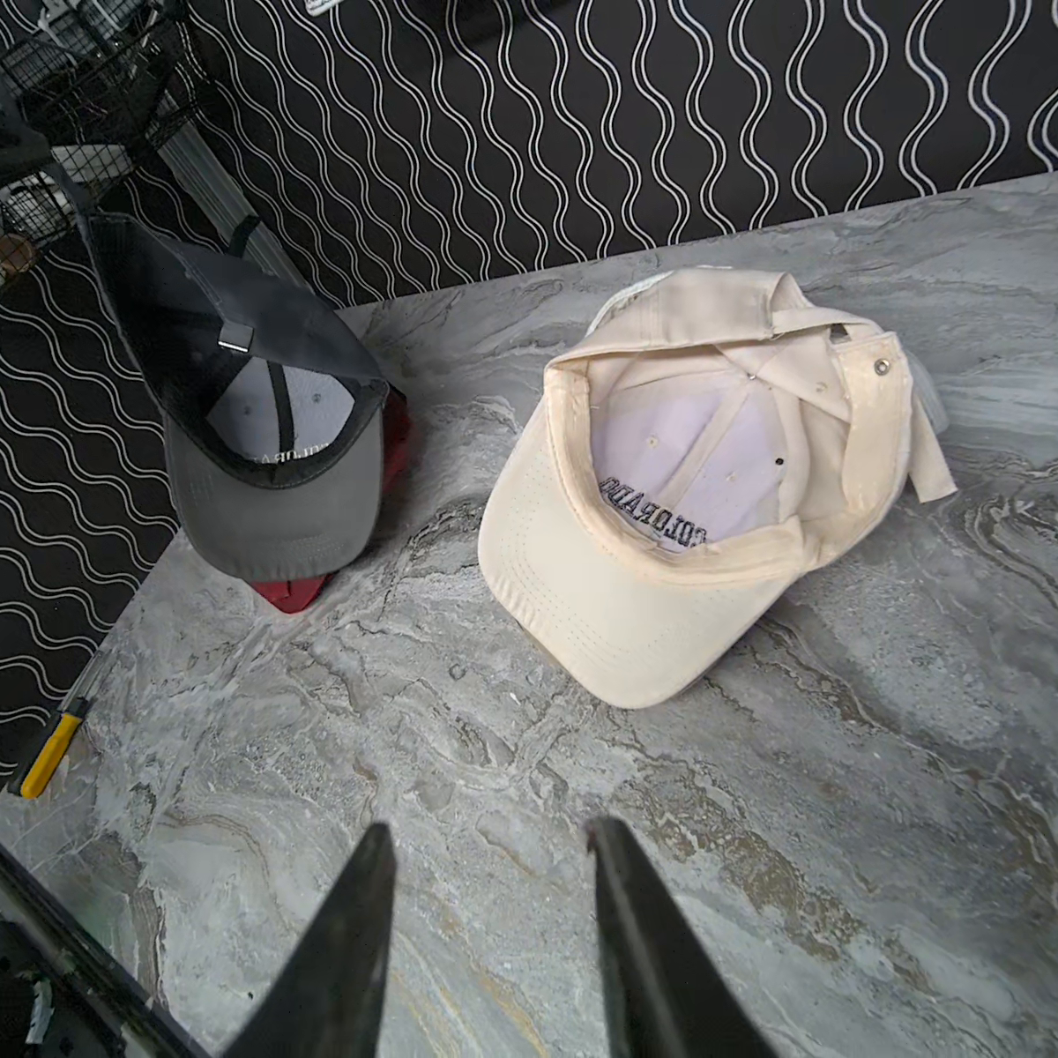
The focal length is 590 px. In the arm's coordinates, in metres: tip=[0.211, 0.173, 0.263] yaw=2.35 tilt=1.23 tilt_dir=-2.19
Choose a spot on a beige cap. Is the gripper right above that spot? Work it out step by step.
Beige cap: at (668, 494)
Spot straight below the gripper: (735, 1003)
Gap right in the picture ≈ 0.025 m (as if seen from straight overhead; perspective puts the point's pixel left of the landing spot)
Gap up in the picture ≈ 0.234 m
Picture right, in the arm's axes = (cos(yaw), sin(yaw)) = (cos(2.35), sin(2.35)) = (-0.703, 0.711)
Picture up, in the arm's axes = (-sin(yaw), cos(yaw)) = (-0.711, -0.703)
Move = gap right · picture right + gap up · picture up = 0.025 · (-0.703, 0.711) + 0.234 · (-0.711, -0.703) = (-0.184, -0.147) m
Goal = tip + move = (0.211, 0.173) + (-0.184, -0.147) = (0.027, 0.026) m
Length of the move = √((-0.184)² + (-0.147)²) = 0.236 m
Lined up (within 0.02 m)? 0.236 ≥ 0.02, so no
